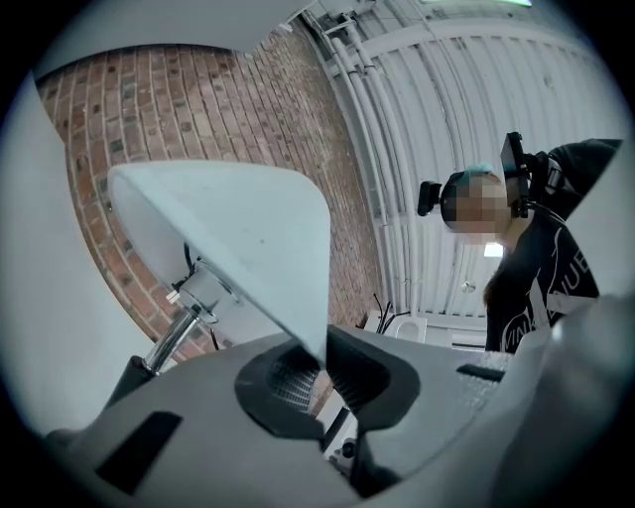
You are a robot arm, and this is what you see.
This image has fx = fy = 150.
- nearer the camera? the spot at [363, 131] or the spot at [424, 287]
- The spot at [363, 131]
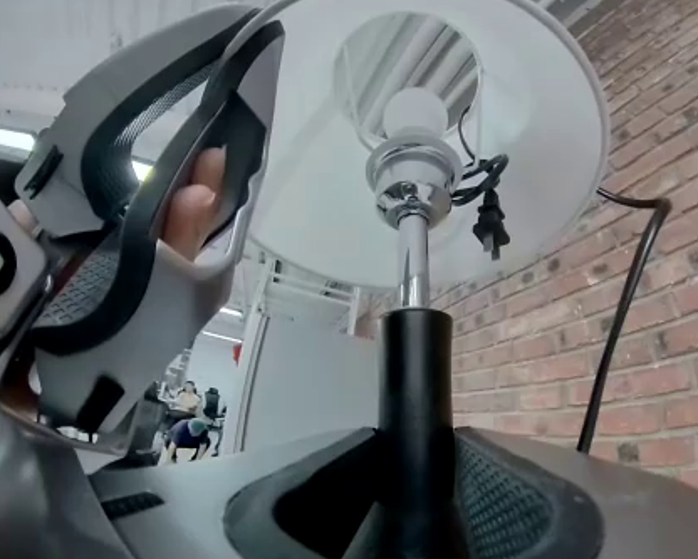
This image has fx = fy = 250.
- nearer the camera? the spot at [255, 356] or the spot at [479, 343]
- The spot at [479, 343]
